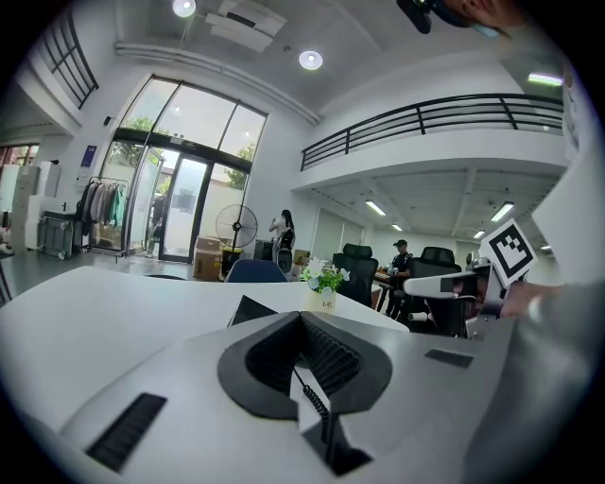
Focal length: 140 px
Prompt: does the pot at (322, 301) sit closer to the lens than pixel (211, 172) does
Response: Yes.

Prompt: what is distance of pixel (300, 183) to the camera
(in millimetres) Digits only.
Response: 3490

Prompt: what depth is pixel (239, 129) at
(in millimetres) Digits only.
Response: 3001

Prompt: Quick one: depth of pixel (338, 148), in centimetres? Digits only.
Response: 288.7

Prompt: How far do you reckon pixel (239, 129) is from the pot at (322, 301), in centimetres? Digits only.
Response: 435.5

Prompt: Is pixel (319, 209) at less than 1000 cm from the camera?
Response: Yes.

